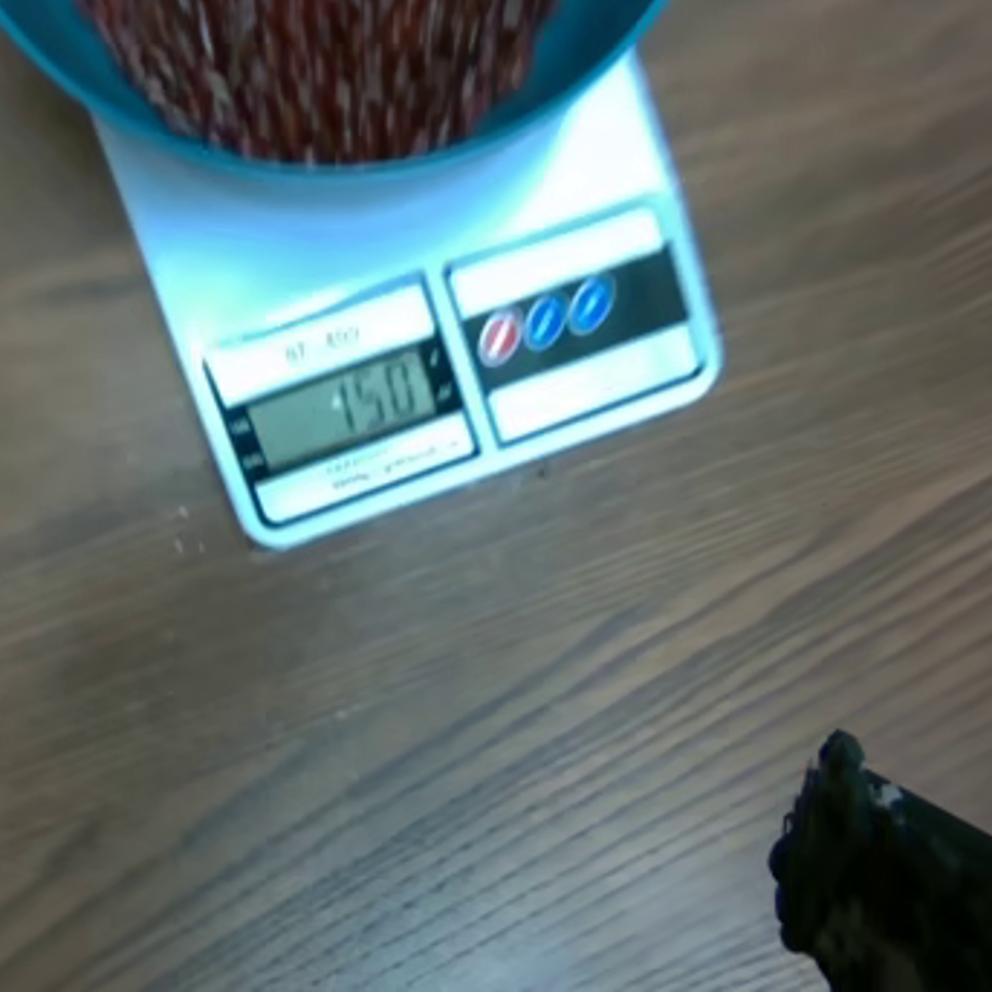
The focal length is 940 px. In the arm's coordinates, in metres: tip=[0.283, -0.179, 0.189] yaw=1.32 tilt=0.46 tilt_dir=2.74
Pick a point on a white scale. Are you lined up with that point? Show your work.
White scale: pixel (438, 322)
Spot straight below the gripper: (313, 580)
Gap right in the image ≈ 0.036 m
Gap up in the image ≈ 0.078 m
Image right, in the arm's axes = (cos(yaw), sin(yaw)) = (cos(1.32), sin(1.32)) = (0.248, 0.969)
Image up, in the arm's axes = (-sin(yaw), cos(yaw)) = (-0.969, 0.248)
Move = gap right × image right + gap up × image up = 0.036 × (0.248, 0.969) + 0.078 × (-0.969, 0.248) = (-0.067, 0.054) m
Goal = tip + move = (0.283, -0.179) + (-0.067, 0.054) = (0.216, -0.125) m
Distance to move = √((-0.067)² + 0.054²) = 0.086 m
Lined up (within 0.02 m)? 0.086 ≥ 0.02, so no
